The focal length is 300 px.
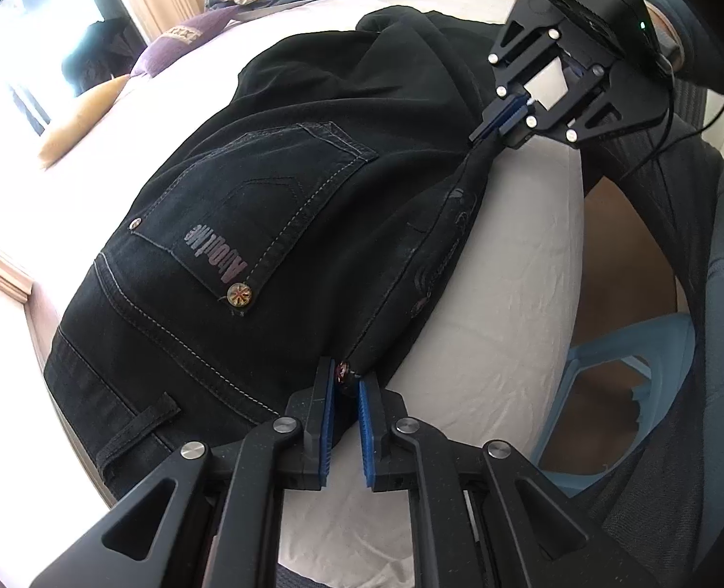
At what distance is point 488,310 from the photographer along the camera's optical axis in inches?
5.29

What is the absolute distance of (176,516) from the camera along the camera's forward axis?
0.120 ft

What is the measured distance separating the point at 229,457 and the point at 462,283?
12.4 centimetres

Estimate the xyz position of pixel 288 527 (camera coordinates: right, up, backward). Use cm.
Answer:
(-3.3, -11.2, -10.5)

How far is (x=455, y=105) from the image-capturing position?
0.541ft

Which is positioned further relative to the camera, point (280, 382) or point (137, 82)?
point (137, 82)

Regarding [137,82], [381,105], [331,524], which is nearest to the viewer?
[331,524]

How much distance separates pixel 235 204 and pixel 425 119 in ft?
0.417

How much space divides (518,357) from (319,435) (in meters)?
0.101

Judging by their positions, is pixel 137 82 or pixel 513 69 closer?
pixel 513 69

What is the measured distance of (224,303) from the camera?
0.111 metres

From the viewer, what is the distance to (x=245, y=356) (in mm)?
106

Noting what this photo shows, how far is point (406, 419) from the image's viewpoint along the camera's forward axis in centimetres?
7.6

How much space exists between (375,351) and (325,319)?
0.024 metres

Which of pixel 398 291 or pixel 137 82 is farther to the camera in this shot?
pixel 137 82

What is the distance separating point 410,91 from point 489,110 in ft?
0.241

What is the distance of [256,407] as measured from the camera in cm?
10.1

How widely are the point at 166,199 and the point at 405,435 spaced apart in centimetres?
15.9

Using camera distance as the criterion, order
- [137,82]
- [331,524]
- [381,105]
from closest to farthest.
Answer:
[331,524]
[381,105]
[137,82]

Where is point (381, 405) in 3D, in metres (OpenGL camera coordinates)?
(0.006, -0.034, -0.085)

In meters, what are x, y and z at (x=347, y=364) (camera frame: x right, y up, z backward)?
(-0.005, -0.026, -0.107)

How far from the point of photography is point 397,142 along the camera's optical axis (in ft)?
0.520

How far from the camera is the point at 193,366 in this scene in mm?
101
